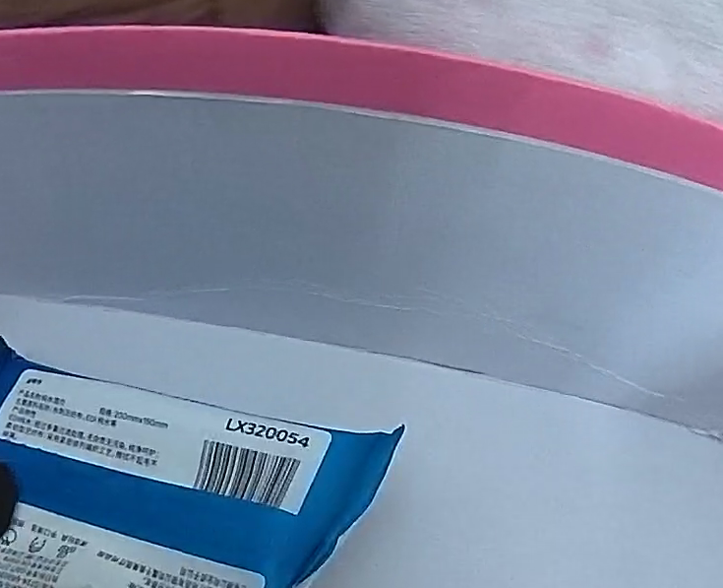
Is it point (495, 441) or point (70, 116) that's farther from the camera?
point (495, 441)
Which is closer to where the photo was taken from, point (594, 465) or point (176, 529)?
point (176, 529)
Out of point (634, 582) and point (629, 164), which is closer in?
point (629, 164)
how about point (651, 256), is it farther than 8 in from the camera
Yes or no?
No
